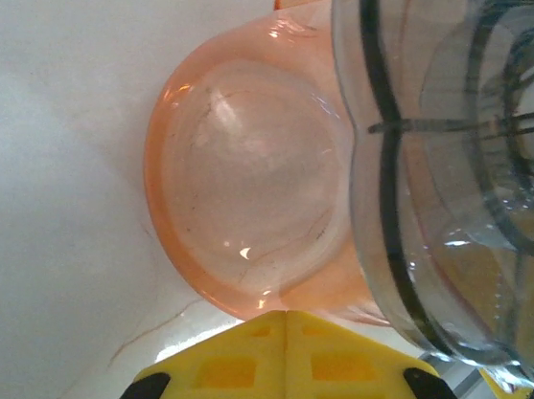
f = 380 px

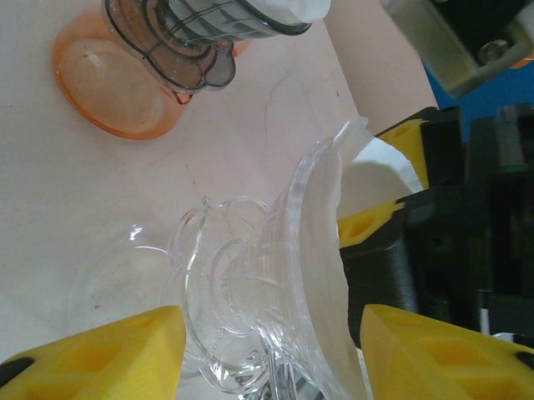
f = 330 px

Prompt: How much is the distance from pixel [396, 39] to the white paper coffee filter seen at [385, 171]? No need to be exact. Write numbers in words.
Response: Six hundred fifteen millimetres

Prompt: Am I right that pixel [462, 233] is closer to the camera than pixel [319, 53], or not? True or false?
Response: True

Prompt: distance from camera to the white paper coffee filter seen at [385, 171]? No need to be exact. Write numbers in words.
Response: One hundred thirty-four millimetres

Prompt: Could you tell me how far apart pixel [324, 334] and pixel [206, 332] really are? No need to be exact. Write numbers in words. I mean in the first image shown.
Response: Sixty-two millimetres

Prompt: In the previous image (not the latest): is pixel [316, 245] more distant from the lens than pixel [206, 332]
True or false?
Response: True

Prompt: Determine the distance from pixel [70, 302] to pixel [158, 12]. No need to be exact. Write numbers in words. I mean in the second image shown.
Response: One hundred eighty-nine millimetres

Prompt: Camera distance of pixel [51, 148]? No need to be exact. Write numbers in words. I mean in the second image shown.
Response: Two hundred twenty-five millimetres

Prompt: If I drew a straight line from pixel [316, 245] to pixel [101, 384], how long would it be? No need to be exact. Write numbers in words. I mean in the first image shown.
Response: Eighty-seven millimetres

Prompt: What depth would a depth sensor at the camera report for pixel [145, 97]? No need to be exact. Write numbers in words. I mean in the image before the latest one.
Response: One hundred twenty millimetres

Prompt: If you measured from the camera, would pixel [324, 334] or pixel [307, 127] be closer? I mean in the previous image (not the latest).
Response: Pixel [324, 334]

